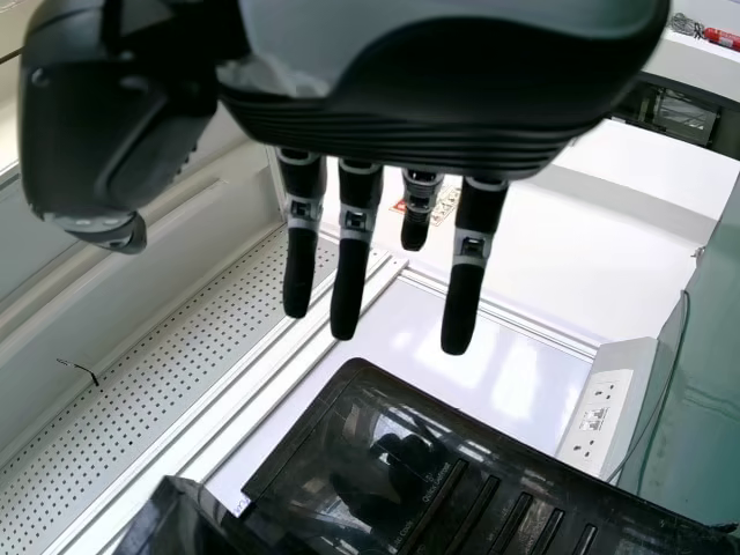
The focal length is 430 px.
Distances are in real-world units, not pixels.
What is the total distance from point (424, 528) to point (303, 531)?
0.062 metres

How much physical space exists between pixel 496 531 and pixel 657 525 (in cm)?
8.4

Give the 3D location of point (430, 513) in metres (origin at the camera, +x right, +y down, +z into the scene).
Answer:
(0.014, 0.122, 0.197)

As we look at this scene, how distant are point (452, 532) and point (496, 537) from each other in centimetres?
2.2

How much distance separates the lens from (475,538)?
0.185m

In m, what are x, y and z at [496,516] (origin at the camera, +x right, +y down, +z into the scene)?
(0.047, 0.121, 0.191)

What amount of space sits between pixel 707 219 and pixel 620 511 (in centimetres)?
77.8

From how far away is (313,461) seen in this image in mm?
222

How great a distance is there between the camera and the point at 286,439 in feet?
0.761

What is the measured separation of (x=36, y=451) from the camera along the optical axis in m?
0.555

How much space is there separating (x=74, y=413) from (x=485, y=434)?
754 mm

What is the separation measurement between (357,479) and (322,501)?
0.022 metres

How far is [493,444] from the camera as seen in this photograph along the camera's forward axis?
219 millimetres

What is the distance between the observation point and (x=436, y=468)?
21.4 cm

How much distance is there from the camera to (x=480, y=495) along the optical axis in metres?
0.200

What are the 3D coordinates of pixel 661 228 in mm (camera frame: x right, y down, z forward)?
(548, -90, 816)

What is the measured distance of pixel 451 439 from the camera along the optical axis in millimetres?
224

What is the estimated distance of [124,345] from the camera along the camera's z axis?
70.2cm

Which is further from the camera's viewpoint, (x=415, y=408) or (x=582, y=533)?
(x=415, y=408)
